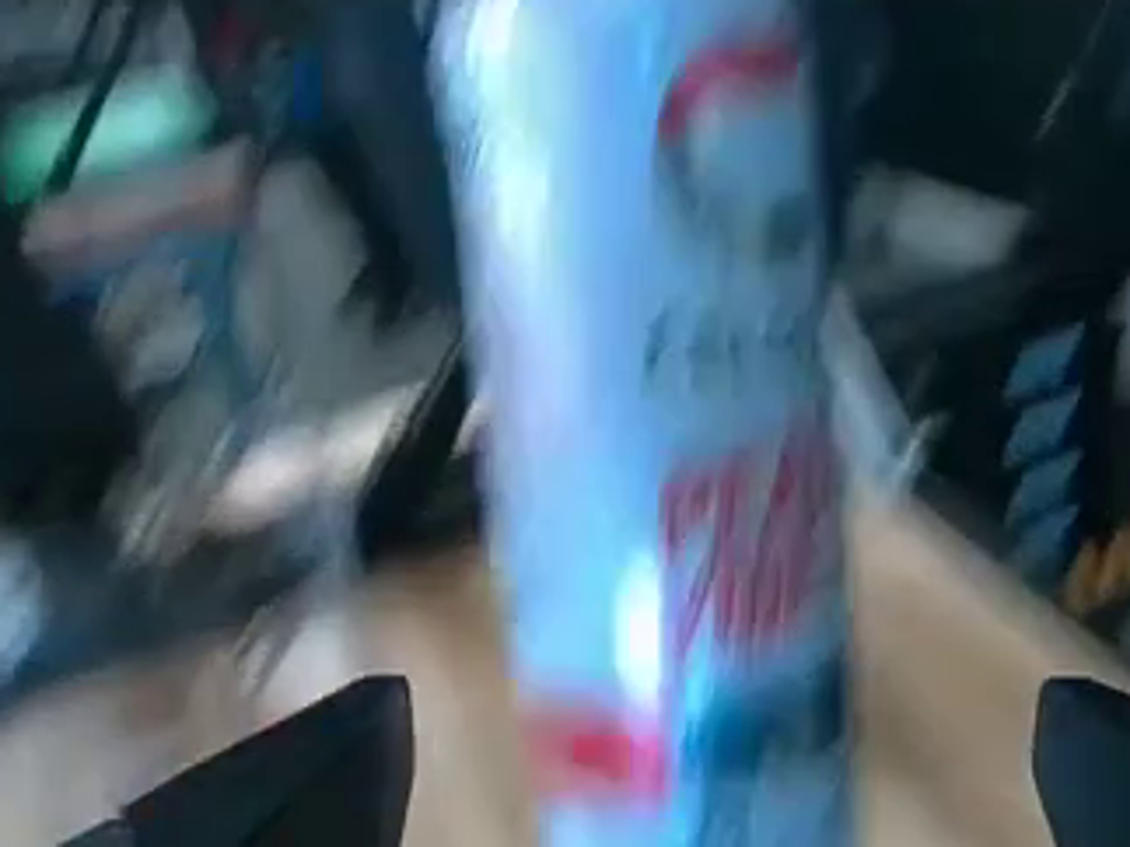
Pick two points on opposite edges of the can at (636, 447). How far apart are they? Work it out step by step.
True size ~ 5.6 cm
Edges: (484, 466), (832, 424)
Size in the image = sqrt((832 - 484)**2 + (466 - 424)**2) = 351 px
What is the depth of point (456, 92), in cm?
17.1
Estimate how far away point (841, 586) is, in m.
0.190
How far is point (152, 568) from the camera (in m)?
0.549
